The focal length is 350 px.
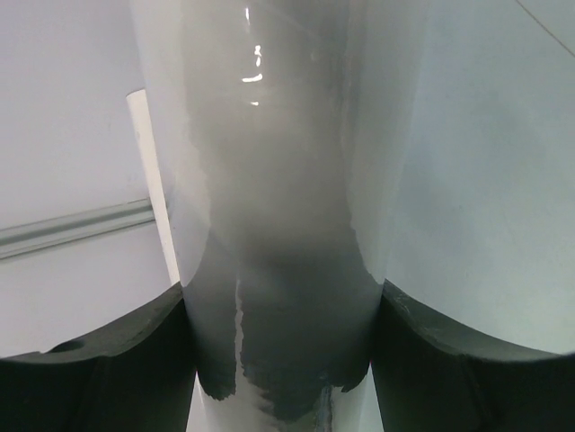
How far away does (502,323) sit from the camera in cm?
14.2

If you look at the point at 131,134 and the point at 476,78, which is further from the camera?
the point at 131,134

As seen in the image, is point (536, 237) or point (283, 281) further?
point (536, 237)

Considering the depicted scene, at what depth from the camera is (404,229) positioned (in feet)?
0.55

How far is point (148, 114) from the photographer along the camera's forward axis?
249 mm

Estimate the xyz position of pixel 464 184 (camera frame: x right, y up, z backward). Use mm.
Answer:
(70, 14, -140)

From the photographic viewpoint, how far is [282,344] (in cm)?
8.5

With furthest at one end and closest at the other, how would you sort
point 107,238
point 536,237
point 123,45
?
point 107,238
point 123,45
point 536,237

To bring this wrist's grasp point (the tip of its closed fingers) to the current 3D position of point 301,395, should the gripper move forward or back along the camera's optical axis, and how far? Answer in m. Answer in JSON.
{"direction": "back", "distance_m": 0.056}

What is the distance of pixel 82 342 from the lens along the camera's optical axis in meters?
0.07

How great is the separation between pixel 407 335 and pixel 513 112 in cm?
9.0

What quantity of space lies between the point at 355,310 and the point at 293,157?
0.04 m

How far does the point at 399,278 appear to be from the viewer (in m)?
0.18

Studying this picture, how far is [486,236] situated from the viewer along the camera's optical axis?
138mm

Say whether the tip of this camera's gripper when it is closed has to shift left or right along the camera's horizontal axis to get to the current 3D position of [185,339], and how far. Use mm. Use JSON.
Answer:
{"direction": "left", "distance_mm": 26}

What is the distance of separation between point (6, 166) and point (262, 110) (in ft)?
1.24

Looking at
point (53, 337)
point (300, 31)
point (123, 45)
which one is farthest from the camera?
point (53, 337)

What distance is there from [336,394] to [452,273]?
0.279 feet

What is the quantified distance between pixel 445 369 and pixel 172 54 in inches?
2.95

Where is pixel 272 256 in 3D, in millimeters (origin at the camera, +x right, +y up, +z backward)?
(-4, -8, -75)

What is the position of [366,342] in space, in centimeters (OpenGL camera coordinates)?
(2.2, -3.6, -10.2)

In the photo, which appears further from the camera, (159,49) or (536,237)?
(536,237)

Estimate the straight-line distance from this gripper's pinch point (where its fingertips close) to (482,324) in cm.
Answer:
8.9

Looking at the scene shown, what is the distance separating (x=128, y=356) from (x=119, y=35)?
0.28 m

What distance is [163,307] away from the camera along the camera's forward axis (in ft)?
0.31

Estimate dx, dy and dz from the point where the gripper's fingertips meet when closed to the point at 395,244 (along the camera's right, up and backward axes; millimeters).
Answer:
(55, 5, -26)

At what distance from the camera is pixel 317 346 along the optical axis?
8.8cm
